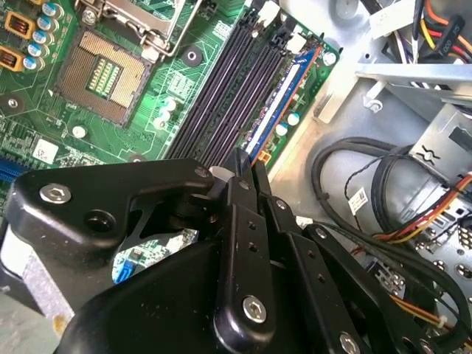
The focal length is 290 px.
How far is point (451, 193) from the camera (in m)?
0.180
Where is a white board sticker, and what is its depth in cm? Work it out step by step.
Pixel: (45, 151)
Endpoints: (41, 160), (49, 142)
Span in pixels = sqrt((49 - 41)^2 + (160 - 142)^2) = 20 px
Actual span: about 1.3 cm
Depth = focal length * actual span / span in pixels = 290 * 1.3 / 20 = 18.9 cm
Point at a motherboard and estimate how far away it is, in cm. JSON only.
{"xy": [110, 81], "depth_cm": 17.1}
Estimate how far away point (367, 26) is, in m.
0.191
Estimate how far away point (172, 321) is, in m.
0.058
